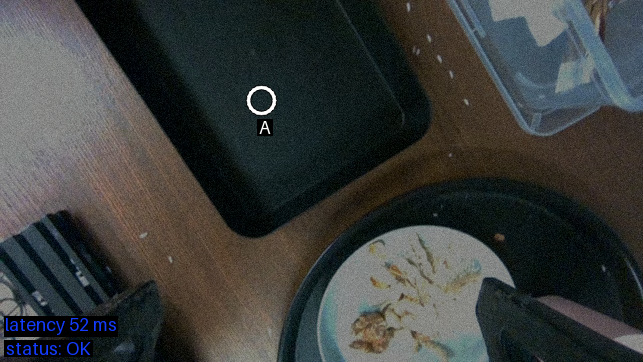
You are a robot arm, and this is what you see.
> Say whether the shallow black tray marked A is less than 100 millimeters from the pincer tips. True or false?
False
